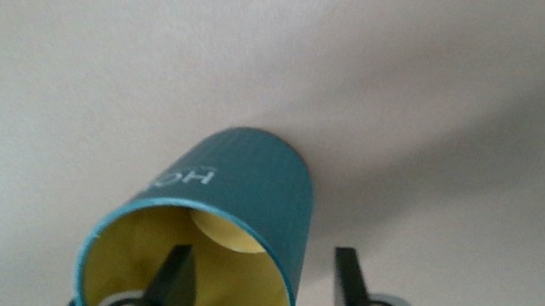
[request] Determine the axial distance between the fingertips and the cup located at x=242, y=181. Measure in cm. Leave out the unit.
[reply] 2.0
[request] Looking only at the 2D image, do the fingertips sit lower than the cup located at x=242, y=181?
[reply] yes
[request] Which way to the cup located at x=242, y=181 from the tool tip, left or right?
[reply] left
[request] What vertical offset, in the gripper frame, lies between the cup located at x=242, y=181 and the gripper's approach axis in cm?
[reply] 2.8 up
